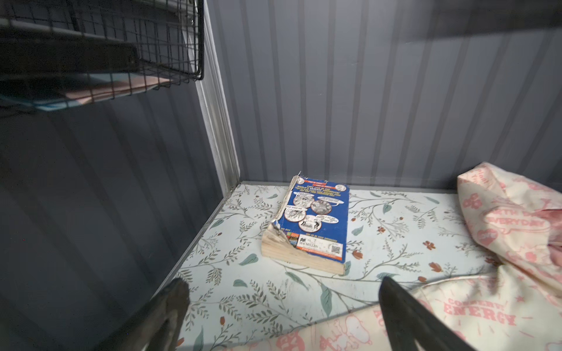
* **approach-axis distance from the gripper tips to the worn blue book seen at (313,225) (cm):** 20.1
* **L/R of the worn blue book seen at (313,225) w.r.t. gripper:** right
